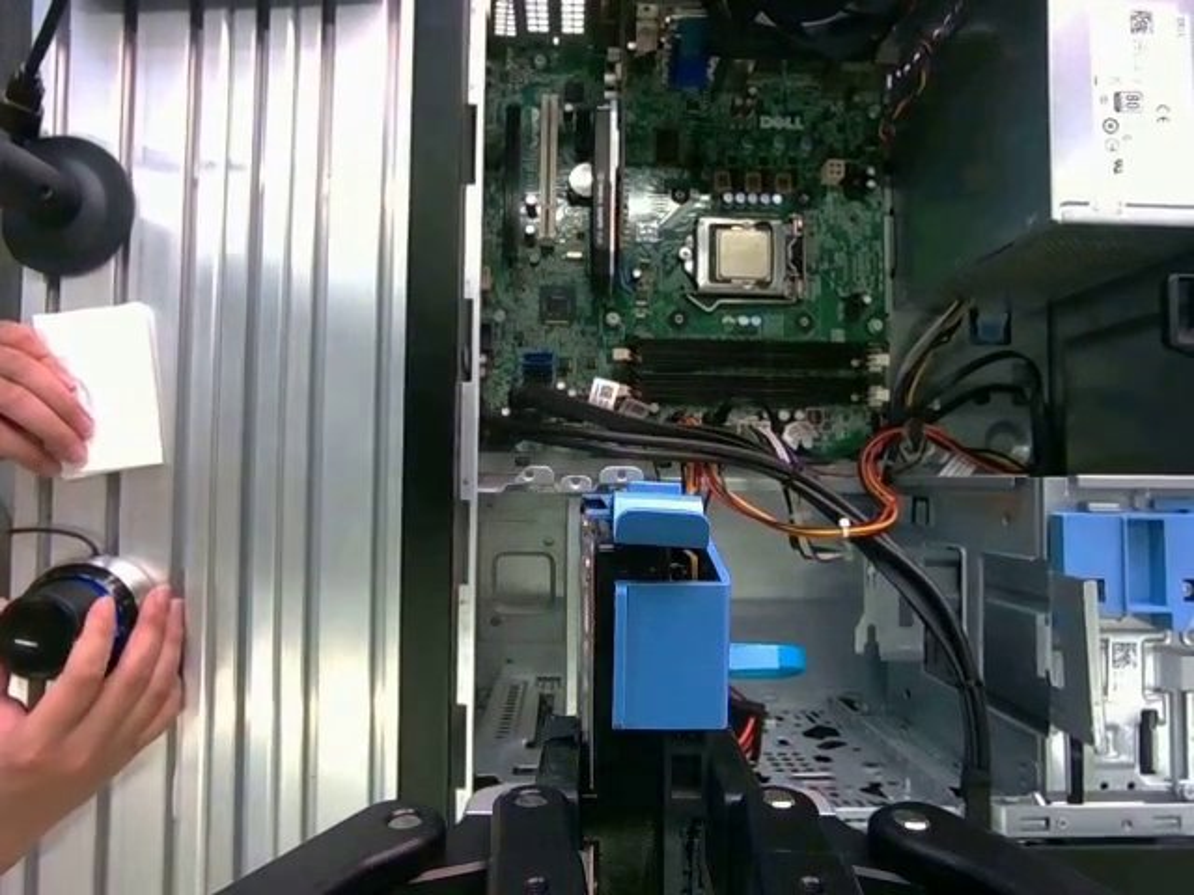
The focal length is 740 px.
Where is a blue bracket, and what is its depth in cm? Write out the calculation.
Location: (1138, 554)
Edge pixels: (1122, 513), (1122, 616)
Apparent size = 616 - 513 = 103 px
Real size ≈ 4.0 cm
Distance from the camera = focal length · real size / apparent size = 740 · 4.0 / 103 = 28.7 cm
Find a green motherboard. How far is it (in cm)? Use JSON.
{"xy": [685, 209], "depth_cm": 43.9}
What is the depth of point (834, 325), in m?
0.441
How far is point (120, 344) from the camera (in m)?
0.435
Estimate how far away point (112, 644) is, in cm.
39.2
